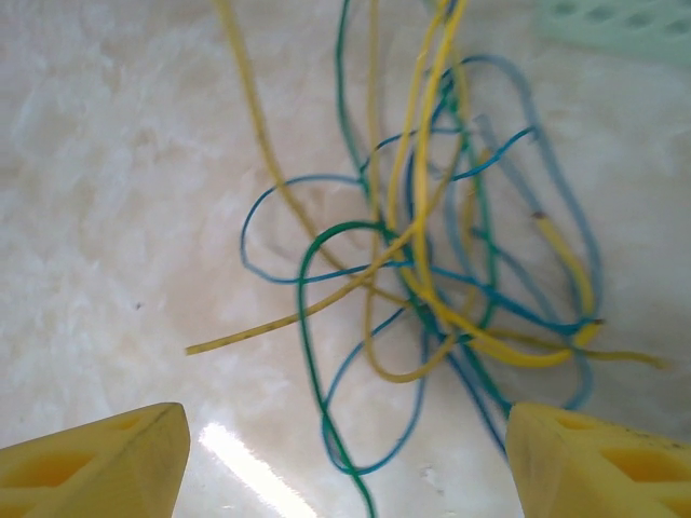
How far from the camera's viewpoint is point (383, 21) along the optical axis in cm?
24.0

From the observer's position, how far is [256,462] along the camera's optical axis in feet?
0.644

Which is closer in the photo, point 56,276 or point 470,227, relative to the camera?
point 470,227

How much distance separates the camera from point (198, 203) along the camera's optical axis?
0.245 m

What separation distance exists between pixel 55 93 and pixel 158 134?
0.112 m

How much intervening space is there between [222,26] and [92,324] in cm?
20.5

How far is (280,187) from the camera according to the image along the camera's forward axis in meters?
0.231

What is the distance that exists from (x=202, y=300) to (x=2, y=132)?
0.768ft

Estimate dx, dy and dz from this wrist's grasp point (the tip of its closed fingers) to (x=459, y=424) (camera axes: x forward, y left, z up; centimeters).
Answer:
(8.3, -4.7, -3.2)

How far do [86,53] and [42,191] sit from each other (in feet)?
0.362

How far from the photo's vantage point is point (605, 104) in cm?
19.2

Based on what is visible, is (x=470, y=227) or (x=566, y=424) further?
(x=470, y=227)

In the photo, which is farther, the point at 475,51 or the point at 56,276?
the point at 56,276

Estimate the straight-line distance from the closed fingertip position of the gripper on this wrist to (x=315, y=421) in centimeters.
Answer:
10.8

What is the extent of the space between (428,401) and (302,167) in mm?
135

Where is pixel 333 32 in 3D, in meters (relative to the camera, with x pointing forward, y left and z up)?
(0.248, 0.007, 0.136)

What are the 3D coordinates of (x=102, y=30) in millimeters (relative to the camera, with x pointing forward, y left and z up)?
(312, 181, 173)

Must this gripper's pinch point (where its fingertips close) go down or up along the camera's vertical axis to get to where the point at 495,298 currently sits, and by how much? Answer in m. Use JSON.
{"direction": "up", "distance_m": 0.020}

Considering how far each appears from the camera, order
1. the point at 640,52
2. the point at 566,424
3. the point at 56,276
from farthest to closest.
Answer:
1. the point at 56,276
2. the point at 640,52
3. the point at 566,424

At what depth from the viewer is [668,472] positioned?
67mm

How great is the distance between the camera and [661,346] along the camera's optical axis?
0.162m

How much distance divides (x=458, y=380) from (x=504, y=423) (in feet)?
0.080

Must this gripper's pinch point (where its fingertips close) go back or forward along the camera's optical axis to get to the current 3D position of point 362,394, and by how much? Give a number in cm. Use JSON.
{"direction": "forward", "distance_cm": 9.7}

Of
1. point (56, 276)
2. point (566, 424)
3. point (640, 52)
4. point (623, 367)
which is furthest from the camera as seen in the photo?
point (56, 276)

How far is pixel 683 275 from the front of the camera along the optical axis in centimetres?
16.6

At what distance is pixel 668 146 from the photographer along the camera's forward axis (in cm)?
17.9

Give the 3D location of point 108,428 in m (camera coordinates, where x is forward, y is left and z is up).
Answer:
(0.078, 0.044, -0.030)
